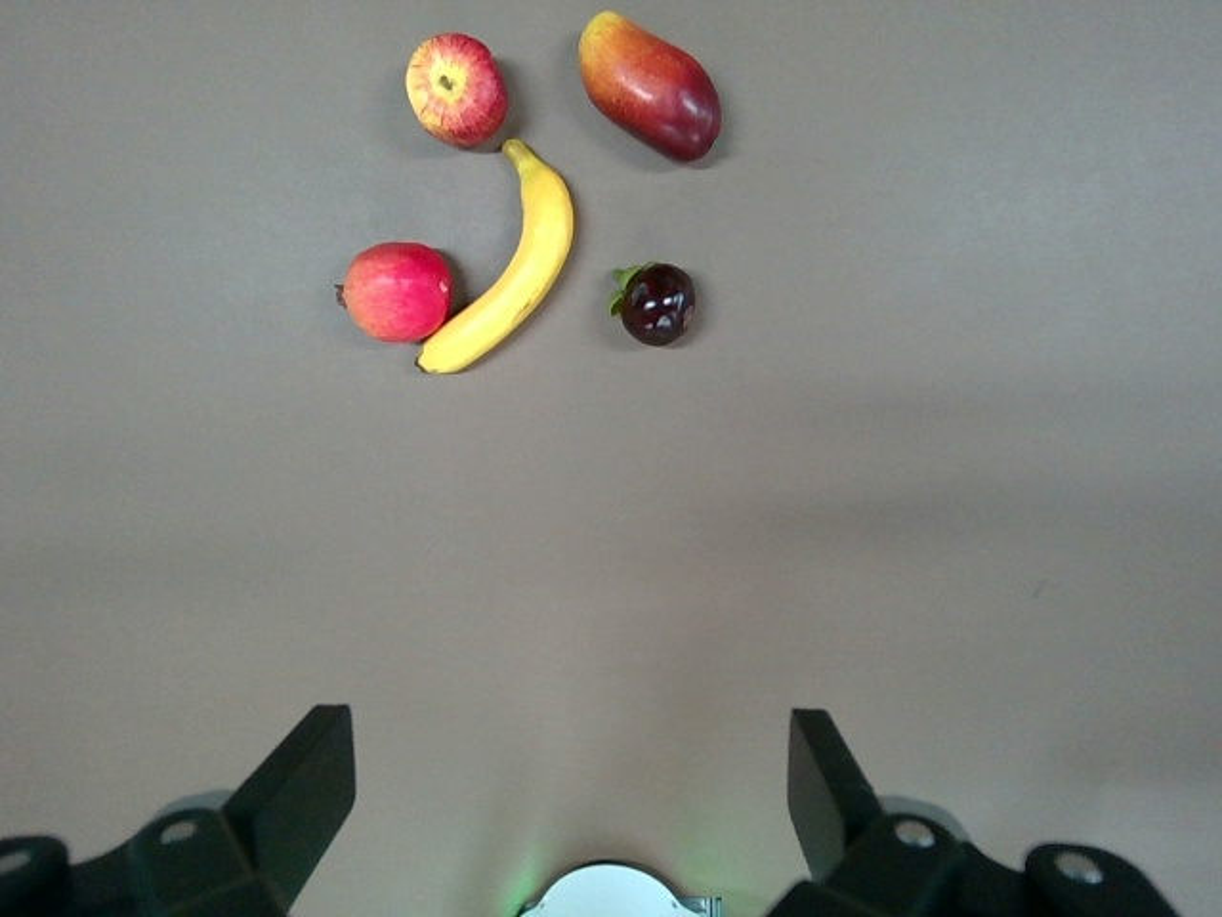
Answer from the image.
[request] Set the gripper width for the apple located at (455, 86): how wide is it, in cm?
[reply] It's about 6.4 cm across.
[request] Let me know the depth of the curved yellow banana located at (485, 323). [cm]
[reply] About 56.8 cm from the camera.
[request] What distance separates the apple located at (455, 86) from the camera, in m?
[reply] I'd estimate 0.509 m.
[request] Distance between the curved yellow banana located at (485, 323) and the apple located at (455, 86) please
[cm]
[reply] It comes to 16.5 cm.
